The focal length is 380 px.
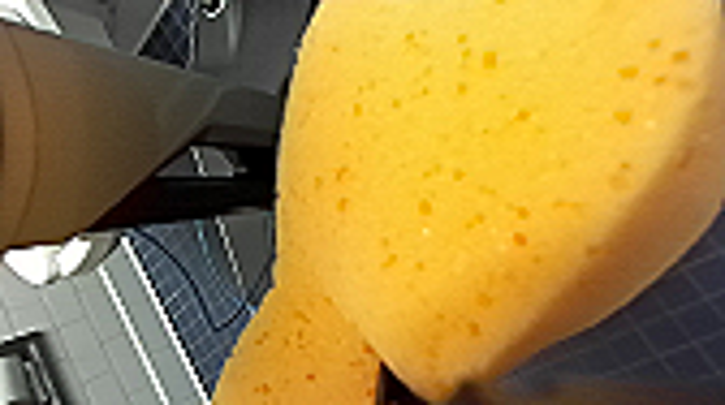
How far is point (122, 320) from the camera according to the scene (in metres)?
0.99

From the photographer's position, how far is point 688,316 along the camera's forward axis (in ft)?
1.75

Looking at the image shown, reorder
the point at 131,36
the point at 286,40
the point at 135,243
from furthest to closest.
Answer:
1. the point at 135,243
2. the point at 131,36
3. the point at 286,40

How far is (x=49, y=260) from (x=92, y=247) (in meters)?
0.09

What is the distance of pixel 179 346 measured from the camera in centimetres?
102.6

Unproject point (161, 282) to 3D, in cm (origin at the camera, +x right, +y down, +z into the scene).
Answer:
(-52.4, 21.1, 103.4)

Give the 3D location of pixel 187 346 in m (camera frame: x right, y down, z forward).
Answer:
(-0.448, 0.385, 1.023)

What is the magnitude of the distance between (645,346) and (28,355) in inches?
48.24

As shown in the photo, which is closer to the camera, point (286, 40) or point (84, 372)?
point (286, 40)

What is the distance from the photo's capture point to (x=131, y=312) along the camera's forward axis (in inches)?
39.41

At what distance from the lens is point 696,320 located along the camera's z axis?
531 millimetres

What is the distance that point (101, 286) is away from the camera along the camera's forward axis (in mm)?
1003

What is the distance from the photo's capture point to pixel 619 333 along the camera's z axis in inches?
22.26

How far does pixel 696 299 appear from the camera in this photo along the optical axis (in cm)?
52.7

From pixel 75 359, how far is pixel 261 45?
0.89 meters

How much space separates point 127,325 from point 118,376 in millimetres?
126

